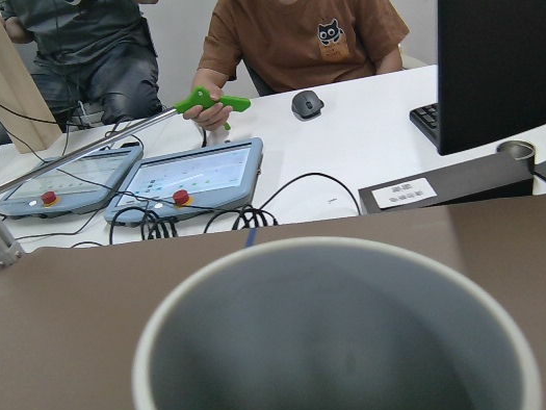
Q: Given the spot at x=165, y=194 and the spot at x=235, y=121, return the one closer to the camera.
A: the spot at x=165, y=194
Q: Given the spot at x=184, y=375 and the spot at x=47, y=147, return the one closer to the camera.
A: the spot at x=184, y=375
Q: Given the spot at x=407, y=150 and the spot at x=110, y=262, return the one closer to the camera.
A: the spot at x=110, y=262
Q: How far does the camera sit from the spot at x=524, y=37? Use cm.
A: ~53.9 centimetres
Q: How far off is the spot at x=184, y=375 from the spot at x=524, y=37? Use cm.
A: ~55.7 centimetres
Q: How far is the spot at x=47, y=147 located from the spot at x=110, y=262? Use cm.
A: ~86.2 centimetres
